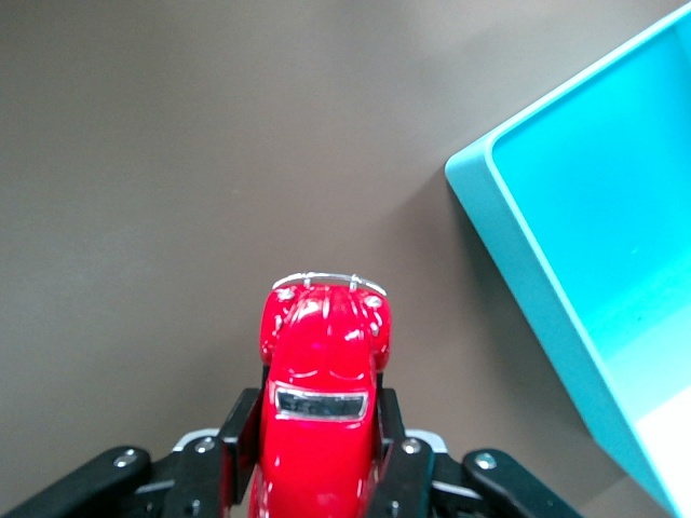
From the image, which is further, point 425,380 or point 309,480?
point 425,380

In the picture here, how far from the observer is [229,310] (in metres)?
0.31

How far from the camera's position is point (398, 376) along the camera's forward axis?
33.7cm

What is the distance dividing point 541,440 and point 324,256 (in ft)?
0.82

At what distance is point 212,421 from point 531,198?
0.31 m

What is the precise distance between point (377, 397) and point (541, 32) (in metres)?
0.31

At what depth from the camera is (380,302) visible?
5.93 inches

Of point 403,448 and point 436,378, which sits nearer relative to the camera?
point 403,448

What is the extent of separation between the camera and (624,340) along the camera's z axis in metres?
0.36

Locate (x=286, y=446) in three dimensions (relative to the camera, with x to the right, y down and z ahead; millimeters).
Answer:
(-18, 54, 122)

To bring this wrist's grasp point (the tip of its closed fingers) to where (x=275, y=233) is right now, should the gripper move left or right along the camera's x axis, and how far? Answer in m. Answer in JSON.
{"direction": "left", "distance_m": 0.043}

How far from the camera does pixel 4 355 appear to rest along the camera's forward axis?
0.30 metres

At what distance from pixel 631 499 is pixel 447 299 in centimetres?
26.4

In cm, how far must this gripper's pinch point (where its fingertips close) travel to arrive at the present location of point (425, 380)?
19.4

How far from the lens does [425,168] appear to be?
0.32 meters

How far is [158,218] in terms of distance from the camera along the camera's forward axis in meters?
0.30

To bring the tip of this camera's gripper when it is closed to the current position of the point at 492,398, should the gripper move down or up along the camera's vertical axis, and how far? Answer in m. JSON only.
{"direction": "down", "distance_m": 0.056}

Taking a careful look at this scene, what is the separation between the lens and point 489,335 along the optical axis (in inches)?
13.45

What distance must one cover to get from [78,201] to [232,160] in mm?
115

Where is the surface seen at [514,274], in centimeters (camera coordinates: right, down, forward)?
(11.8, 1.0, 29.7)

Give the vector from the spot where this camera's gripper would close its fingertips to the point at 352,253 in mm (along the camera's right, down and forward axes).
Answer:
(14, -66, 154)

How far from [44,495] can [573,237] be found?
365 millimetres

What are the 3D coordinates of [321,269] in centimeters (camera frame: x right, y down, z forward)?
(-2.0, 0.6, 31.4)

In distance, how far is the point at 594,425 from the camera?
1.048 feet
